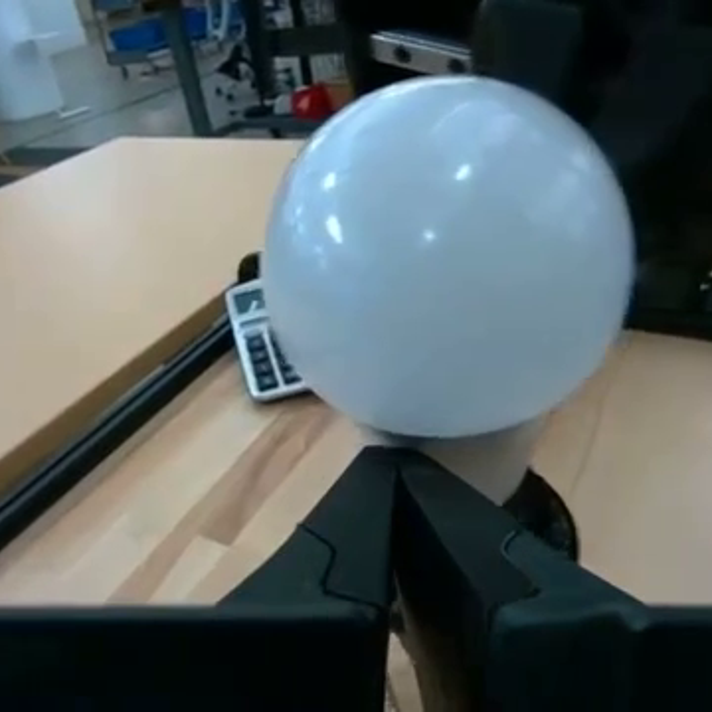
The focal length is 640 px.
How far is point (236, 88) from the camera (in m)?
3.36
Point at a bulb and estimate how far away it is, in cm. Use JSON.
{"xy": [449, 260], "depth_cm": 8.7}
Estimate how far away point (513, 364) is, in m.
0.09
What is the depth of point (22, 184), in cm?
127.1
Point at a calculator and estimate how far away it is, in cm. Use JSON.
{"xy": [273, 382], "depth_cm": 54.8}
